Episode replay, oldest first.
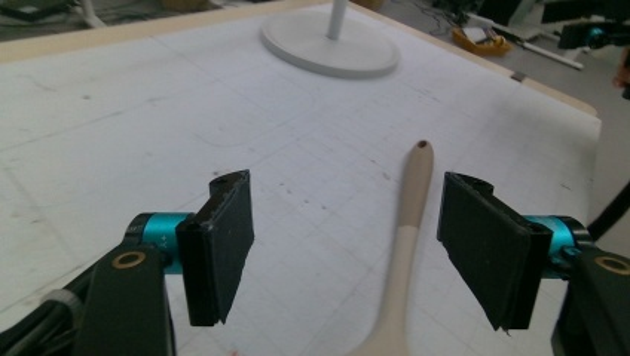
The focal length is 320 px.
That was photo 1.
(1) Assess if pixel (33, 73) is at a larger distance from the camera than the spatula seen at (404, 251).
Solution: yes
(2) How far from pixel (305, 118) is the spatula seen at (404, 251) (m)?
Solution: 0.171 m
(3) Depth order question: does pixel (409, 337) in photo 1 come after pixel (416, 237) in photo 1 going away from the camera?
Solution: no
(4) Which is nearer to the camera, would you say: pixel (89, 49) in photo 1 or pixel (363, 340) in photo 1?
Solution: pixel (363, 340) in photo 1
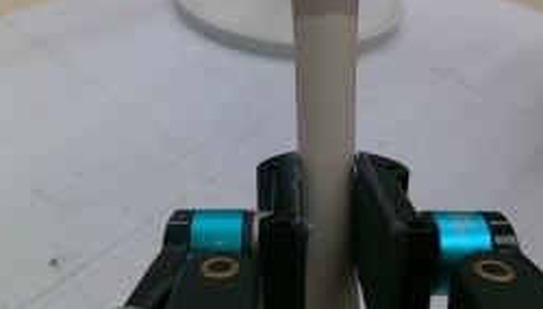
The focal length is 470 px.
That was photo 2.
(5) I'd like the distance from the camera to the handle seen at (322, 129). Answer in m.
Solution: 0.091 m
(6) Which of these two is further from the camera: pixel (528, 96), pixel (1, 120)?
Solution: pixel (528, 96)
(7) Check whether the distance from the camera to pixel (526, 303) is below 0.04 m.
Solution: no
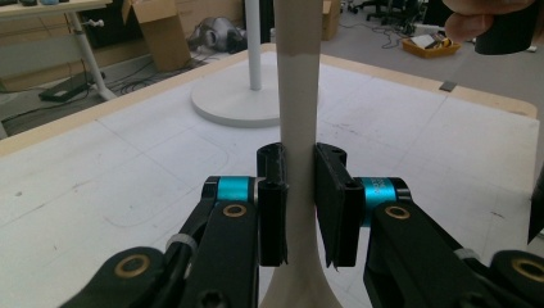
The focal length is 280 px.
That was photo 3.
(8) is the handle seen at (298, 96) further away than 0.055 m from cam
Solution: yes
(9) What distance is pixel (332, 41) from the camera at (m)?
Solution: 2.840 m
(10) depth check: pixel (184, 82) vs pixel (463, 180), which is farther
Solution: pixel (184, 82)
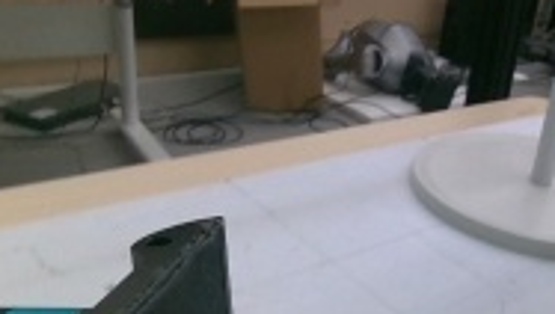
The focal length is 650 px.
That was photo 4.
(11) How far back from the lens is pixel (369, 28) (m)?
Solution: 2.859 m
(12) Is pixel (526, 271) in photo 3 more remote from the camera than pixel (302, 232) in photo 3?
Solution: no
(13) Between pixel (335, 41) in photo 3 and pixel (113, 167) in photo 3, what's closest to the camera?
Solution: pixel (113, 167) in photo 3
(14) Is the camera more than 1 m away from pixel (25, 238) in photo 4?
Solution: no
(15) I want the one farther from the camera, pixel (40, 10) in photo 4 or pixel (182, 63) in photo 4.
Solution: pixel (182, 63) in photo 4
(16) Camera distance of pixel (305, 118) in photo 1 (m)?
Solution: 0.335 m
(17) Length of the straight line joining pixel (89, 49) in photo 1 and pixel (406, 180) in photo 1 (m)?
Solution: 0.369 m
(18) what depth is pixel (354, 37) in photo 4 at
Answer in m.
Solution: 2.896 m
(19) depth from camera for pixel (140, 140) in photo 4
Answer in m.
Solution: 2.042 m
